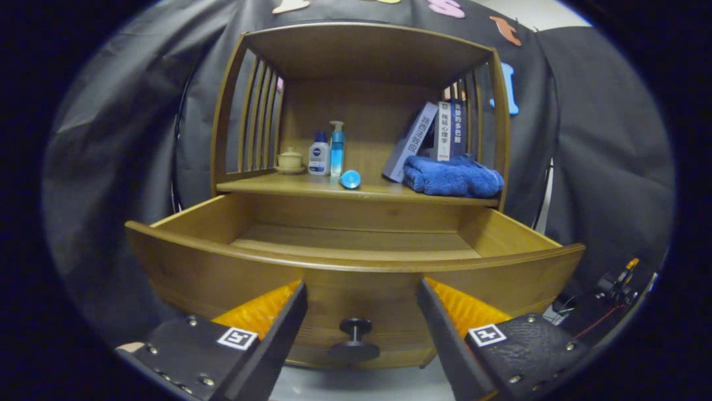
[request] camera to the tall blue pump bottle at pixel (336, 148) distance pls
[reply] 61.4 centimetres
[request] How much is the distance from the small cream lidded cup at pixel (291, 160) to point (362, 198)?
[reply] 33.2 centimetres
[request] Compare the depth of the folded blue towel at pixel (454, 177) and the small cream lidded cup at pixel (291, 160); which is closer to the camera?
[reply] the folded blue towel
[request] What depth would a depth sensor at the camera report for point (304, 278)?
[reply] 14.6 centimetres
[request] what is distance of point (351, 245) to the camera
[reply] 40.9 centimetres
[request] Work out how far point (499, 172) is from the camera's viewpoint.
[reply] 35.1 centimetres
